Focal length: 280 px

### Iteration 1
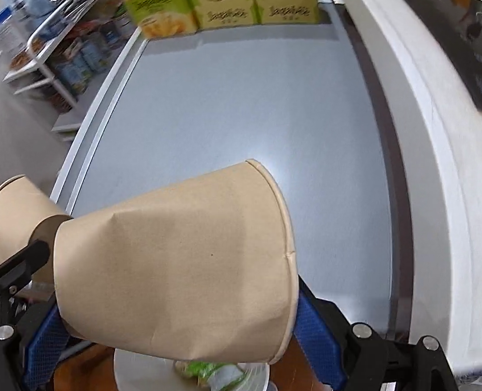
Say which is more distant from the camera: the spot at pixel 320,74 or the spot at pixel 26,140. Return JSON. {"answer": "spot at pixel 26,140"}
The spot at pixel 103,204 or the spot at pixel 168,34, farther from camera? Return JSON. {"answer": "spot at pixel 168,34"}

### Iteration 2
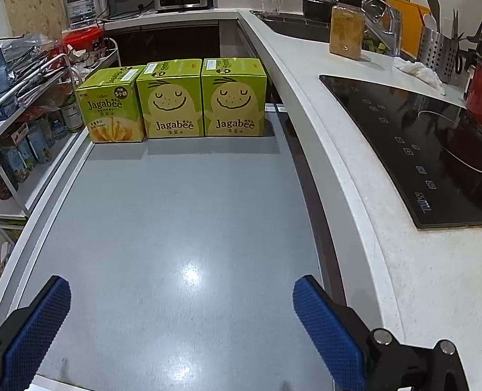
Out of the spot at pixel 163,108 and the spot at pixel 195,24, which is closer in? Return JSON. {"answer": "spot at pixel 163,108"}
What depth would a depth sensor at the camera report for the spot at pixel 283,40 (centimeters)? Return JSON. {"answer_cm": 59.3}
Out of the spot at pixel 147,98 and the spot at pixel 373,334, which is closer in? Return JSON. {"answer": "spot at pixel 373,334"}
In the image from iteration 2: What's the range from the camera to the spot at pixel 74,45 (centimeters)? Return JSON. {"answer_cm": 87.3}
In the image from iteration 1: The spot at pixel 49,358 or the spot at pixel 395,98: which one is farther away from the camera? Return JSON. {"answer": "spot at pixel 395,98"}
